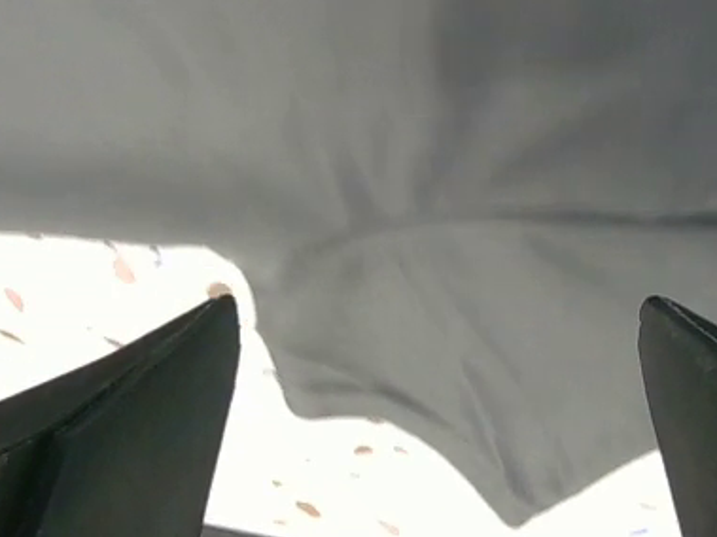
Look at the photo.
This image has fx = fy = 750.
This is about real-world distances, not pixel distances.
Find the distance between pixel [114, 534] and pixel [687, 222]. Answer: About 0.143m, straight-line.
Going by depth from the camera, is pixel [349, 519] the nearer one relative to pixel [687, 222]? Yes or no? Answer: no
How far back from the lens is pixel [687, 108]? Answer: About 0.156m from the camera.
So how far away from us is pixel [534, 25] in this picture? Answer: 0.156m, roughly.
I'd like the distance from the camera to pixel [655, 458]. Answer: About 0.245m from the camera.
